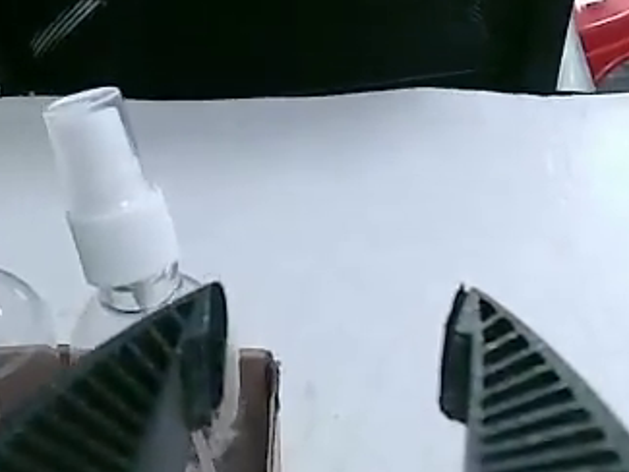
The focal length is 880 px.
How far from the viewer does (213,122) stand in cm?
45.7

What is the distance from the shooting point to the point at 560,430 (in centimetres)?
9.7

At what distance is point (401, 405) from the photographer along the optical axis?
310mm

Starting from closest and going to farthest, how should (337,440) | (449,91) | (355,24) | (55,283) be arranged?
(337,440) < (55,283) < (449,91) < (355,24)

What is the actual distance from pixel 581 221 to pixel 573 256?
0.02 metres

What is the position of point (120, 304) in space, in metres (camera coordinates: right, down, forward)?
(-0.046, 0.016, 0.207)

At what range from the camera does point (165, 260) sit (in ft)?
0.66

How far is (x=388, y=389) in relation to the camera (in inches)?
12.44

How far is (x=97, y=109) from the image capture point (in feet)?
0.60

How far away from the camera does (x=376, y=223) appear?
38.7cm

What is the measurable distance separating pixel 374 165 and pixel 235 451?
19.9 centimetres

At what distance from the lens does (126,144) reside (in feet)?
0.62

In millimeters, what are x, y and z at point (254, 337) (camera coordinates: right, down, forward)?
(-23, 39, 337)

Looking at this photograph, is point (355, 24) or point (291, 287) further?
point (355, 24)

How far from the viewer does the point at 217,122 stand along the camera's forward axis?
0.46 m

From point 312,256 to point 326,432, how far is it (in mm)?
91

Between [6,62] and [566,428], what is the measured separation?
1.873ft

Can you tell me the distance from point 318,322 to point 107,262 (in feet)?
0.51

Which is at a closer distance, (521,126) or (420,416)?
(420,416)

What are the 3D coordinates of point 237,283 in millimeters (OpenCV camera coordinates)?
(-32, 20, 362)

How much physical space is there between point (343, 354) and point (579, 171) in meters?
0.16

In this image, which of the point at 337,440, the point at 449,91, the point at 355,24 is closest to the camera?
the point at 337,440

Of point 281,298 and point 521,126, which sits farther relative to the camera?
point 521,126
